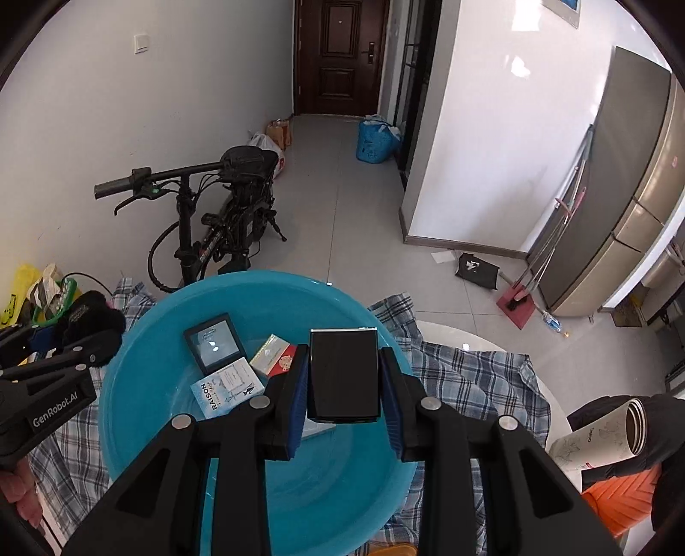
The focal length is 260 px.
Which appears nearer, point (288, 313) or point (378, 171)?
point (288, 313)

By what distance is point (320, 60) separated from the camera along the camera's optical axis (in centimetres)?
256.5

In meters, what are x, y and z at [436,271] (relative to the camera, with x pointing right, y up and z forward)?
(0.562, 0.084, 1.483)

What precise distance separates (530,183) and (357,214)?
116.5 centimetres

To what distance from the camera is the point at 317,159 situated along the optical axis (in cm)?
228.8

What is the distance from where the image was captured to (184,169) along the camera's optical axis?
0.531m

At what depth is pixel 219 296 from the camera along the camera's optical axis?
317mm

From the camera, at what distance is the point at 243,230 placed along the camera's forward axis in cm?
115.2

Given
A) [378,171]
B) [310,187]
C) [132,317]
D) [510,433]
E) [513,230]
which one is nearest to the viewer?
[510,433]

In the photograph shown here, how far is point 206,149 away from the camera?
1302 millimetres

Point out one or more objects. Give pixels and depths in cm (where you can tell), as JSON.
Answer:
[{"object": "black box", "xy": [343, 377], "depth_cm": 10.3}, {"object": "rolled paper tube", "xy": [600, 436]}, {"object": "dark framed square", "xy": [213, 344], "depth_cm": 31.7}, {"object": "hair band", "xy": [92, 319]}]

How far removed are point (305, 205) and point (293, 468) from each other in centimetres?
175.1

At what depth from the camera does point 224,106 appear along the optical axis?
1.366 meters

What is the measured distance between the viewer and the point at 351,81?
9.251 ft

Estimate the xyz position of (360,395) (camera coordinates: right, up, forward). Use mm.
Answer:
(8, -44, 98)

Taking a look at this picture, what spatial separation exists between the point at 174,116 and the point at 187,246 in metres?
0.823

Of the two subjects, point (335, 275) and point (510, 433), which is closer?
point (510, 433)

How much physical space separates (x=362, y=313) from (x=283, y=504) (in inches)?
9.80
